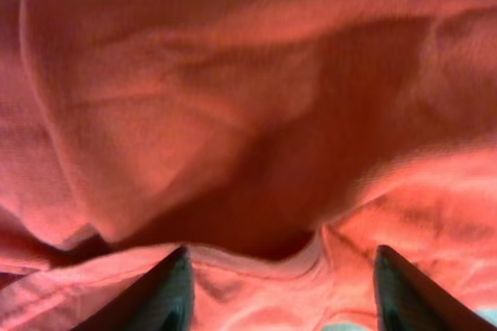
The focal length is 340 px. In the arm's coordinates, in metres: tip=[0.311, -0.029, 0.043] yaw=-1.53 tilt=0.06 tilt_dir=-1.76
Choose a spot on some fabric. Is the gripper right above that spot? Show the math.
Fabric: pixel (290, 122)
Where the gripper would land: (280, 216)
Error right in the image ≈ 0.004 m
Error up in the image ≈ 0.030 m
Image right, in the arm's axes = (cos(yaw), sin(yaw)) = (cos(-1.53), sin(-1.53)) = (0.041, -0.999)
Image up, in the arm's axes = (-sin(yaw), cos(yaw)) = (0.999, 0.041)
Move = error right × image right + error up × image up = 0.004 × (0.041, -0.999) + 0.030 × (0.999, 0.041) = (0.030, -0.003) m
Target = tip + move = (0.311, -0.029) + (0.030, -0.003) = (0.341, -0.032) m
Distance to move = √(0.030² + (-0.003)²) = 0.030 m
Lined up (within 0.02 m)? 0.030 ≥ 0.02, so no
